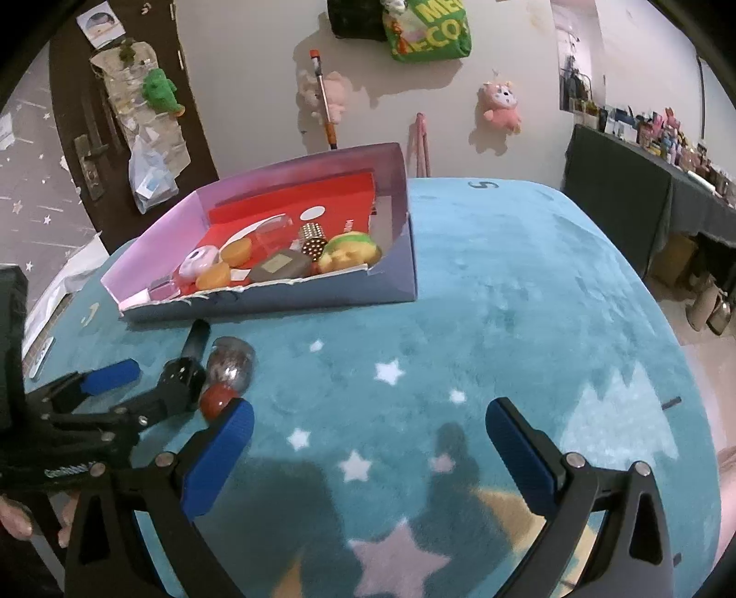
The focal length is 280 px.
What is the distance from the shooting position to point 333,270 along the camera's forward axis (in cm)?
20.6

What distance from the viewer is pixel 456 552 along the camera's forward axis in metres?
0.087

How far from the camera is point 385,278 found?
0.582 ft

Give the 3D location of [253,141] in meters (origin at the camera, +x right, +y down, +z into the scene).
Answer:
(-0.567, -0.873, 1.103)

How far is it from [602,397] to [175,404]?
24.9cm

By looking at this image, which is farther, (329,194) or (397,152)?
(329,194)

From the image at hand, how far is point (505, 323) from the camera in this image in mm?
171

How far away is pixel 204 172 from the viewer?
3.655 feet

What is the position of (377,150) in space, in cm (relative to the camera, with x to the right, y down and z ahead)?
(1.2, -20.9, 30.5)

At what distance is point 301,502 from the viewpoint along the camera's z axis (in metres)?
0.114

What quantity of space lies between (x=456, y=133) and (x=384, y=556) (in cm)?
136.8

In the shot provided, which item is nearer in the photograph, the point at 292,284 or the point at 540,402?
the point at 540,402

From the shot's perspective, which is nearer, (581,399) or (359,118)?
(581,399)

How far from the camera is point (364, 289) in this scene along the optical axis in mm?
184

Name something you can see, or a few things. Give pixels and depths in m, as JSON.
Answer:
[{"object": "teal star-patterned table cover", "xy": [506, 285], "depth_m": 0.194}]

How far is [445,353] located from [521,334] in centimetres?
5.3

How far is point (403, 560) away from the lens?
0.291 feet

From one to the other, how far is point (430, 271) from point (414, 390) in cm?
10.7
